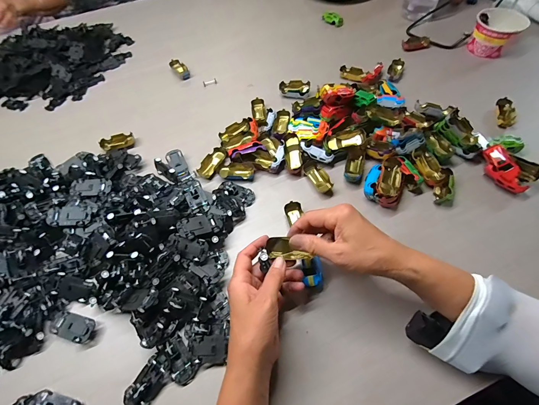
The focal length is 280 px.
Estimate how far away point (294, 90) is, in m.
0.583
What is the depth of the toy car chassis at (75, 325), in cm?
36.7
